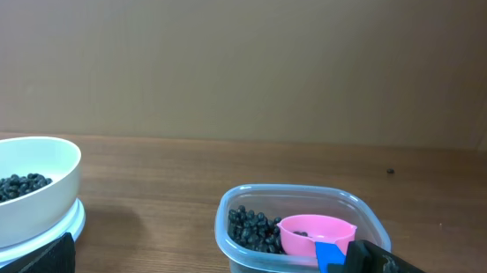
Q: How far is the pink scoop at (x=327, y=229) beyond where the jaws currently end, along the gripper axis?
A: About 180 mm along the axis.
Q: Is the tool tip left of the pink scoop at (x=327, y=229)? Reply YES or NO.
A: YES.
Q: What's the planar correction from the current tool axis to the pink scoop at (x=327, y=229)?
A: The gripper should go 125 mm right and 143 mm down.
